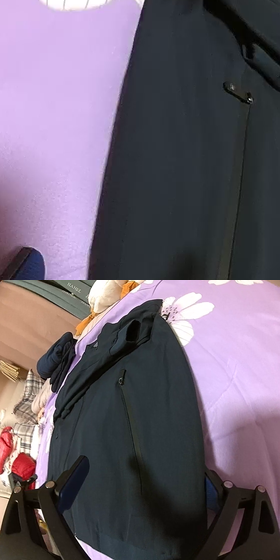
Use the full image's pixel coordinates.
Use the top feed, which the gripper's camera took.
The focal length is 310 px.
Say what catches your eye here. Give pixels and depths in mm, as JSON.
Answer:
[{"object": "dark navy jacket", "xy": [232, 201], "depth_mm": 173}]

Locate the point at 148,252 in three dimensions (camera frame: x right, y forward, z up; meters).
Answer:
(0.003, 0.130, -0.050)

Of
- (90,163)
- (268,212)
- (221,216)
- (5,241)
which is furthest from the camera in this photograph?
(268,212)

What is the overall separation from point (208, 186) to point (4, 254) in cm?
11.1

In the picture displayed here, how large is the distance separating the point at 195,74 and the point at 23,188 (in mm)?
134

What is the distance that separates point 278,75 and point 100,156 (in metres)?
0.217

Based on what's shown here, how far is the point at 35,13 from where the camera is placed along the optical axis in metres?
0.155

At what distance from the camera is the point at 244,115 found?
0.216 meters

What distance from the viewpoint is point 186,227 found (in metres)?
0.147

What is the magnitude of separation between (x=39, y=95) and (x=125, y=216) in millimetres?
67

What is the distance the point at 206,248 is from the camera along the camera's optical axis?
149mm

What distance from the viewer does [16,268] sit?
3.55 inches

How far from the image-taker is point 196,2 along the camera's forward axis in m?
0.243

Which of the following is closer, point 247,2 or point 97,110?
point 97,110

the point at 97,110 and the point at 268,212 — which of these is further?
the point at 268,212

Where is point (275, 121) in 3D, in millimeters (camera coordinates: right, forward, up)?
(112, 240, 17)

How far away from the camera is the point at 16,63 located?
0.448 feet

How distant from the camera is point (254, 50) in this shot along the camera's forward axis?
26.4cm
